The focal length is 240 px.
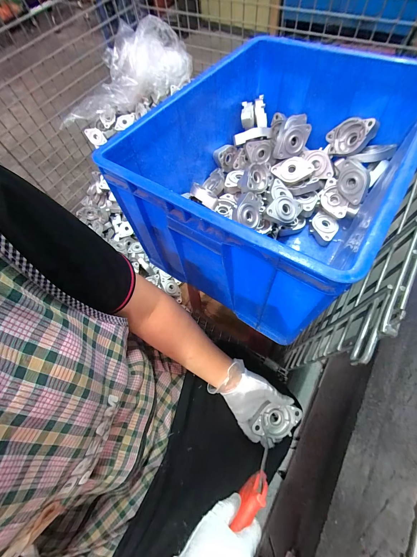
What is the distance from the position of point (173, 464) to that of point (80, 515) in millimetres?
152

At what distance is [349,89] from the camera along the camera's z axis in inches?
21.69

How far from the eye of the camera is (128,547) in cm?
38.5

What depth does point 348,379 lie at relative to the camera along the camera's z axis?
27.29 inches

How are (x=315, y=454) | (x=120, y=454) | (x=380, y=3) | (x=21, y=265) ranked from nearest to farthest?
(x=21, y=265)
(x=120, y=454)
(x=315, y=454)
(x=380, y=3)

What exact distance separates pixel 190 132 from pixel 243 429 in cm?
62.3

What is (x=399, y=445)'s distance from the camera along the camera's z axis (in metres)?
0.242

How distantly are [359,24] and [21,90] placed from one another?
114.5cm

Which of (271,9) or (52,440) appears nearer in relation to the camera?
(52,440)

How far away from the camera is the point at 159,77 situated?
0.995m

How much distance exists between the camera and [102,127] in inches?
41.77

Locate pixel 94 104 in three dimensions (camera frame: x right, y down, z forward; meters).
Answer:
(-0.465, -0.707, 0.981)

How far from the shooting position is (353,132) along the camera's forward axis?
0.550m

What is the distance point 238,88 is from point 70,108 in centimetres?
77.2

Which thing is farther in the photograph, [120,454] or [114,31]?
[114,31]

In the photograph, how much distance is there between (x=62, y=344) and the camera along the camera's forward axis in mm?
205

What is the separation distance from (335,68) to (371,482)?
29.16 inches

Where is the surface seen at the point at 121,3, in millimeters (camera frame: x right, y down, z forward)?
(-391, -1239, 1086)

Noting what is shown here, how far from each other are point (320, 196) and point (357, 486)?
58.5 cm

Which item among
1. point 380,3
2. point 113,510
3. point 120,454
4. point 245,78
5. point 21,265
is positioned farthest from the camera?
point 380,3

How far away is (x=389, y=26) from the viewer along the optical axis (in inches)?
29.01

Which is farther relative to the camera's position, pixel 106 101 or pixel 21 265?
pixel 106 101

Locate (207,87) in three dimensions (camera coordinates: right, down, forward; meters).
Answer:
(-0.003, -0.397, 0.501)
